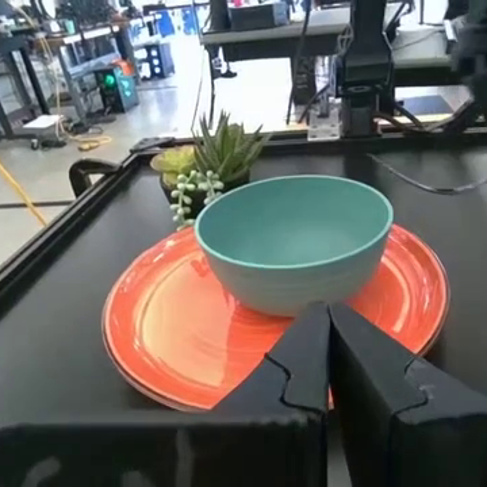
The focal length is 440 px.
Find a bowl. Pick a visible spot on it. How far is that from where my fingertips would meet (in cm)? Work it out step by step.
Where the fingertips would meet: pixel (329, 324), depth: about 11.0 cm
Bowl: pixel (292, 230), depth: about 39.8 cm
Ahead = object depth - fingertip depth = 39.8 - 11.0 = 28.8 cm
Right of the fingertips: about -0.7 cm
Down from the fingertips: about -3.4 cm
Total distance = sqrt(ahead^2 + right^2 + down^2) = sqrt(28.8^2 + (-0.7)^2 + (-3.4)^2) = 29.0 cm
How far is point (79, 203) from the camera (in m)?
0.568
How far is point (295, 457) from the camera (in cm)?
3.6
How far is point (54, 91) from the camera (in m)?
4.093
